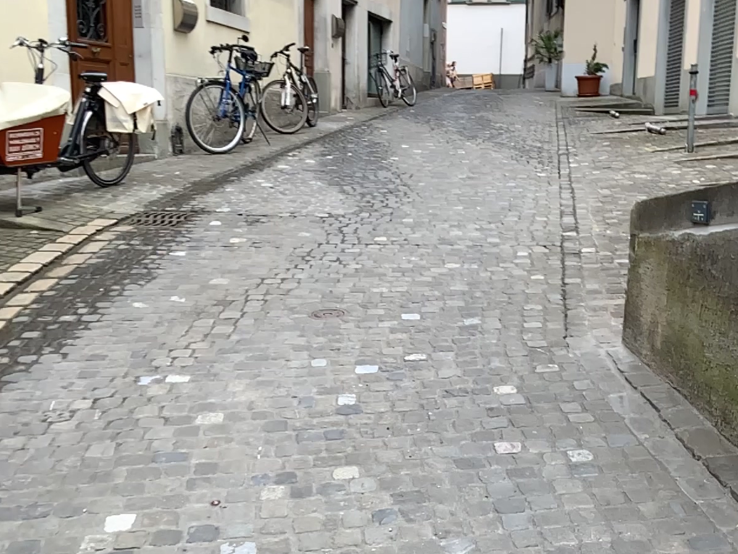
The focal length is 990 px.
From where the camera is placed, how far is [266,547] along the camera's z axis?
2.77 meters

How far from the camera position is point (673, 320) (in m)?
3.71

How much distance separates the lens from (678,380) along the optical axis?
145 inches

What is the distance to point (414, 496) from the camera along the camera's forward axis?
301 cm

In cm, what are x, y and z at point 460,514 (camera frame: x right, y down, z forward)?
(27, 71, 289)

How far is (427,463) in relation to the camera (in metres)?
3.22

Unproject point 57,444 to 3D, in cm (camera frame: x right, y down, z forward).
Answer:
(-108, 59, 348)

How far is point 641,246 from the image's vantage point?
3.96 metres

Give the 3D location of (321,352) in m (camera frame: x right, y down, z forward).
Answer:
(-0.20, 0.33, 4.30)

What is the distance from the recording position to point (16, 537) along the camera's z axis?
2861 mm

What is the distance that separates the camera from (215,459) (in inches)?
131

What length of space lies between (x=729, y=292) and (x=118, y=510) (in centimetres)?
212

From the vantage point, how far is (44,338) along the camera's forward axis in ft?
15.0
